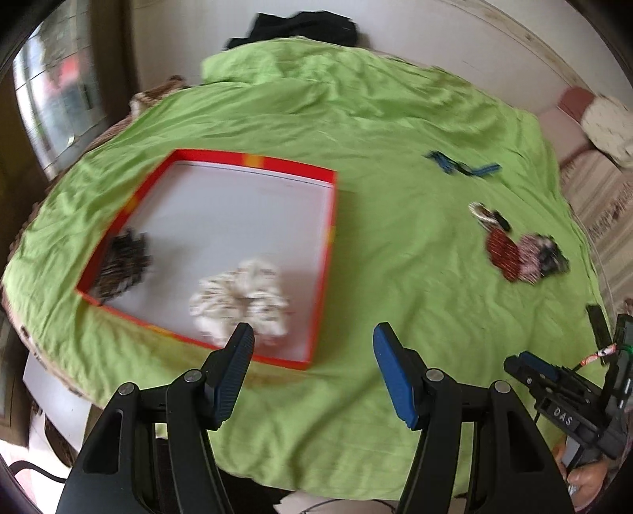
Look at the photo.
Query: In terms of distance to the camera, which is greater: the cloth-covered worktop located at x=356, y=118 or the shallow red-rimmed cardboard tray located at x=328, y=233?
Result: The cloth-covered worktop, it's more distant.
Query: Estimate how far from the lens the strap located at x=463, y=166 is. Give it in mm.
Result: About 467 mm.
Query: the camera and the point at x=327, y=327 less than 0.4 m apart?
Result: yes
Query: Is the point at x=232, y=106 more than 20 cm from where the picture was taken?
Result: yes
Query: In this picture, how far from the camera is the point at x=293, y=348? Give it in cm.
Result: The point at x=293, y=348 sits about 20.6 cm away.
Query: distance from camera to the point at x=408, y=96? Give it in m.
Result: Around 0.464 m.
